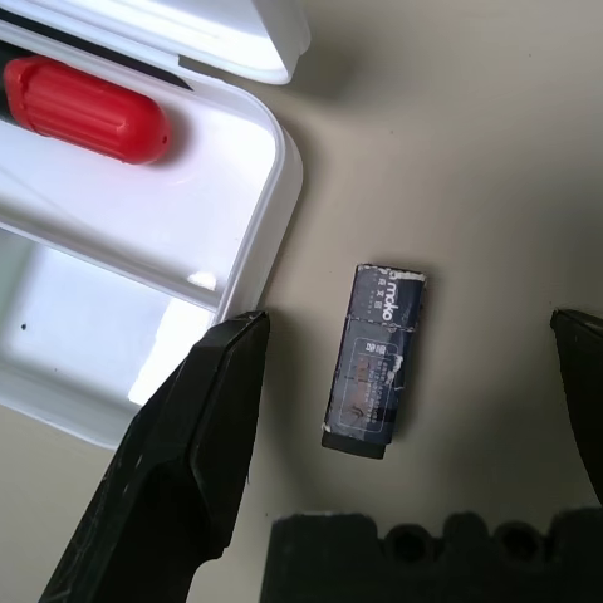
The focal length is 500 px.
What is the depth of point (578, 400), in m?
0.106
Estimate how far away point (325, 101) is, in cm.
12.7
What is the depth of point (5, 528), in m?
0.129
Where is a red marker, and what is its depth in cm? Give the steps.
Location: (53, 99)
Opposite edges: (54, 136), (79, 71)
Size in the image = sqrt((79 - 54)^2 + (136 - 71)^2) = 70 px
Actual size: about 1.6 cm
Distance from the camera = focal length * actual size / size in the image = 500 * 1.6 / 70 = 11.4 cm
